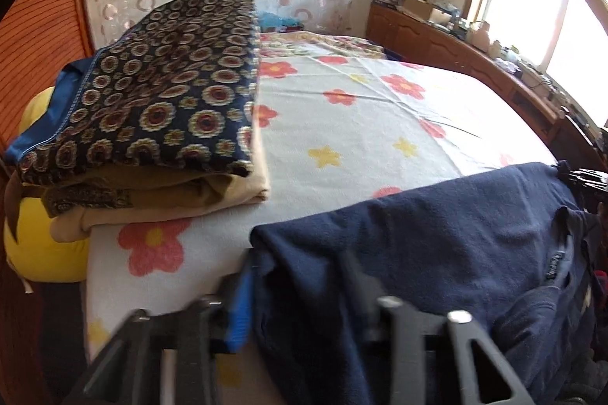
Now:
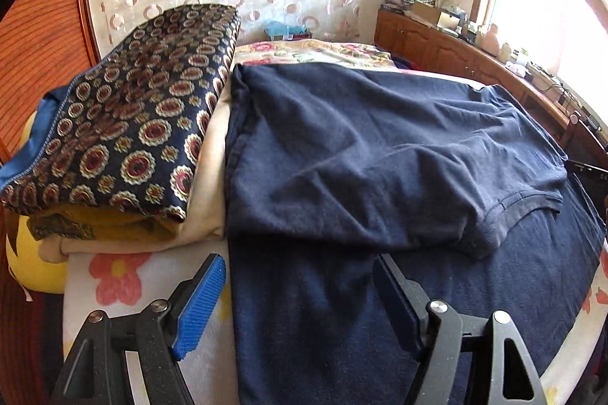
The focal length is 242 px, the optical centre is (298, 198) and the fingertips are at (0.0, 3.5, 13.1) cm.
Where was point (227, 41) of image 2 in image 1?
[254, 26]
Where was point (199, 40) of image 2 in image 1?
[231, 23]
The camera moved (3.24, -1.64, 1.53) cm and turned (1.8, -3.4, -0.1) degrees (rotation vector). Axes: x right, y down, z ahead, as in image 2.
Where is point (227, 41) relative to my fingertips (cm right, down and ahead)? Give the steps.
Same point in image 1: (254, 26)
Lens distortion: too large to triangulate
Estimated depth ≈ 16.9 cm
Right of the camera ≈ -6.1 cm
Down from the camera ≈ -13.5 cm
Offset = (right, down, depth) - fingertips = (-6.1, -13.5, 16.9) - (0.0, 3.5, 13.1) = (-6.1, -17.0, 3.8) cm
If I closed now, would that point be between the fingertips? no
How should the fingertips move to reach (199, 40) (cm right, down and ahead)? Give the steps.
Same point in image 1: (231, 23)
Lens distortion: too large to triangulate
Estimated depth ≈ 15.0 cm
Right of the camera ≈ -7.9 cm
Down from the camera ≈ -12.5 cm
Offset = (right, down, depth) - fingertips = (-7.9, -12.5, 15.0) - (0.0, 3.5, 13.1) = (-7.9, -16.0, 1.9) cm
If I closed now, would that point be between the fingertips? no
